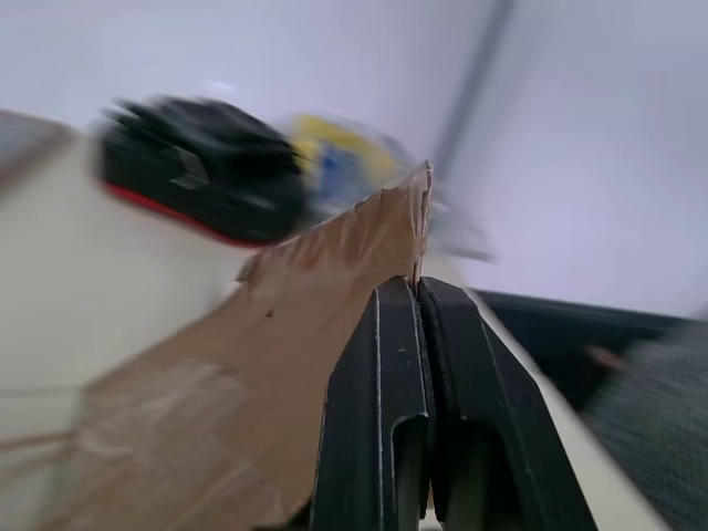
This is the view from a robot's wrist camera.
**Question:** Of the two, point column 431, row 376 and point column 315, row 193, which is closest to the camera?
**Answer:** That's point column 431, row 376.

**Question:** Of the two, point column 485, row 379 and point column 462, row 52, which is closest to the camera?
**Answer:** That's point column 485, row 379.

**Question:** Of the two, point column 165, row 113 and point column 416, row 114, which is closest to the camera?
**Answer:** That's point column 165, row 113.

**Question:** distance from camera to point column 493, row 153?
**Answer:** Somewhere near 84.1 centimetres.

